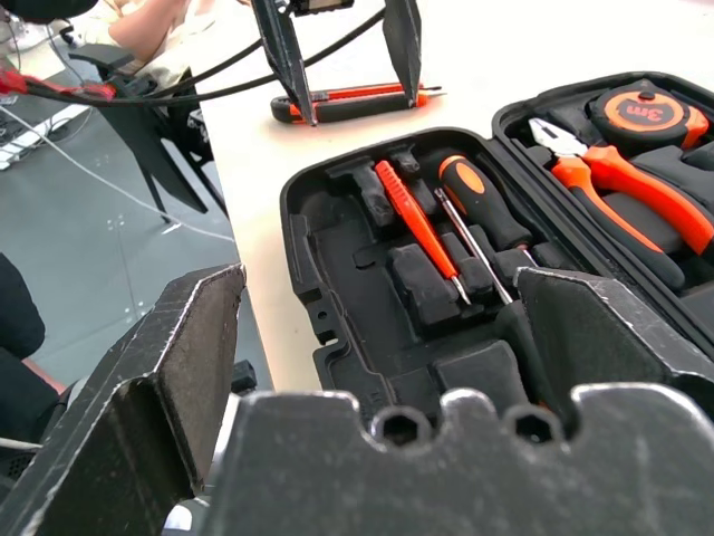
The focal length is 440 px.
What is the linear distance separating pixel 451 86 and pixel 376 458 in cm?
39.9

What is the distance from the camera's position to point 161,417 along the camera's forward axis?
62mm

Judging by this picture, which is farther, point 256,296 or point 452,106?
point 452,106

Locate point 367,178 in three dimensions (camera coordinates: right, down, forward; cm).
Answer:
(1.0, -5.6, 28.6)

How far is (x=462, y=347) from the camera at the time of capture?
0.694 feet

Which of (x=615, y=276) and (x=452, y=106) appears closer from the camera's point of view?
(x=615, y=276)

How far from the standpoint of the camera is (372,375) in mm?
194

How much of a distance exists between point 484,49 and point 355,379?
1.221 feet

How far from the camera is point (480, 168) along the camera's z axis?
28.6cm

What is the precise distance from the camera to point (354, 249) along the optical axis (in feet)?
0.887

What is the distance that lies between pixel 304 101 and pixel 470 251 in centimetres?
12.2

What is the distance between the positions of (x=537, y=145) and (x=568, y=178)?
0.044 m

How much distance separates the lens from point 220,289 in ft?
0.283

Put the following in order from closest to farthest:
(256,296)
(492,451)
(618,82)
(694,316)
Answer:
(492,451) < (694,316) < (256,296) < (618,82)

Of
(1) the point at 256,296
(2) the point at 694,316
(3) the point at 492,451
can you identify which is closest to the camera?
(3) the point at 492,451

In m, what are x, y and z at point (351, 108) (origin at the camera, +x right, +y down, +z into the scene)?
(-0.001, -0.132, 0.374)

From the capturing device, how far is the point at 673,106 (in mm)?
280

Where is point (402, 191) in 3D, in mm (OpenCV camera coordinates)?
(30, -44, 265)

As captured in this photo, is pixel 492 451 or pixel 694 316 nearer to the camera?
pixel 492 451

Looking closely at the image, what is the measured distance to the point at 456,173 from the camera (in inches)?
10.65

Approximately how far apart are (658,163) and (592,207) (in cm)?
5.6

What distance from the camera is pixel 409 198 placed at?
26.1 cm

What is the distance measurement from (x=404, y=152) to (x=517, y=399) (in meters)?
0.181
